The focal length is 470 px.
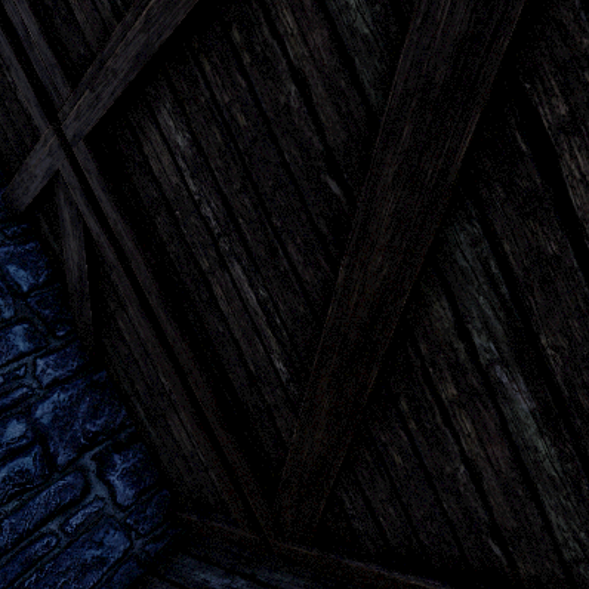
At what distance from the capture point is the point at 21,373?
148 inches

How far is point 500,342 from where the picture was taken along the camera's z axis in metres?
1.58

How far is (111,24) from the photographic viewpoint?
216 cm

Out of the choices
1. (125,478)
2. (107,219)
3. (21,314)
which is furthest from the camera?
(125,478)

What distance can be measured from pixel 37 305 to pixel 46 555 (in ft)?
5.89

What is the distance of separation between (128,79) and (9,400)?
2643mm

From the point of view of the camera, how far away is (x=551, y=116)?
1.19 metres

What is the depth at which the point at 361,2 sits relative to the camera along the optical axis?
1391mm

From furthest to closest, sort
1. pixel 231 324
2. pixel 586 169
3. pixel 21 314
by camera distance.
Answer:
pixel 21 314, pixel 231 324, pixel 586 169

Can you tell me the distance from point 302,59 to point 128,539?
12.8ft

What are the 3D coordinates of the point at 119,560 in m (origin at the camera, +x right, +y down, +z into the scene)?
(-1.34, 2.03, 3.98)

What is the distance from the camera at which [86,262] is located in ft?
11.0

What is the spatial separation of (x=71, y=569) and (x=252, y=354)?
2.47 meters

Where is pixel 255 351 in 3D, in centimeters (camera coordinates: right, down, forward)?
(-20, 29, 257)

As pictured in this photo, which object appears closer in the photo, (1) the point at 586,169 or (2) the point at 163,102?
(1) the point at 586,169

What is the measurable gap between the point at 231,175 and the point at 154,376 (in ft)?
6.38

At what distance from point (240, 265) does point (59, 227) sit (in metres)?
1.92

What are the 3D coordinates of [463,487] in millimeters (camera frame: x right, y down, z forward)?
(706, 786, 1980)

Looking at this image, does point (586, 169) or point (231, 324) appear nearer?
point (586, 169)

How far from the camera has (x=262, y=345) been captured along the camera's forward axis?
99.5 inches

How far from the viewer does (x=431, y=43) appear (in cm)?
124

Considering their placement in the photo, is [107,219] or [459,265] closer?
[459,265]

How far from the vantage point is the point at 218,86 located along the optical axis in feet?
6.37
